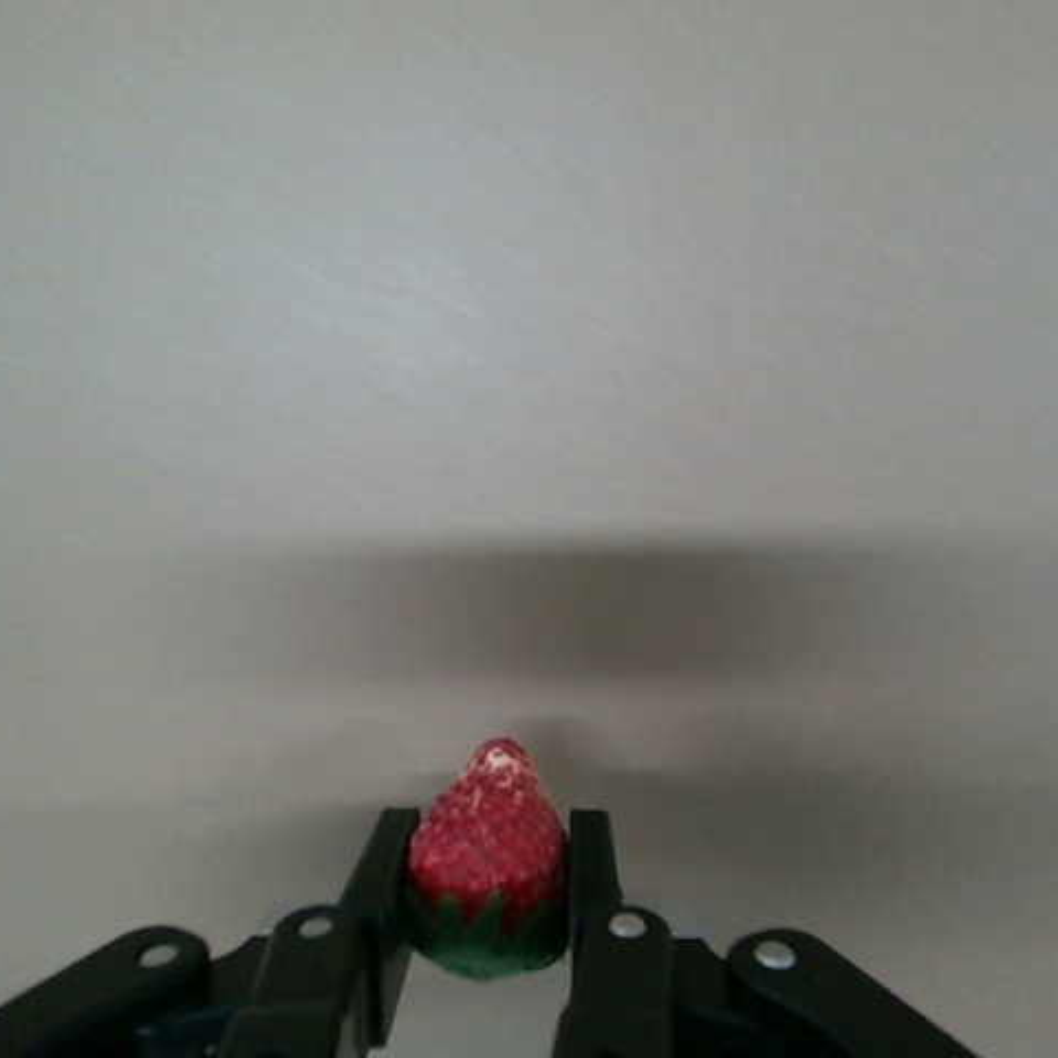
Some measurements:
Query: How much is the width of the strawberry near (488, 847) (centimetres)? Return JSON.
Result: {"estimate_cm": 2.7}
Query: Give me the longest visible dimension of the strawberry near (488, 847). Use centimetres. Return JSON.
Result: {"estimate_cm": 3.8}
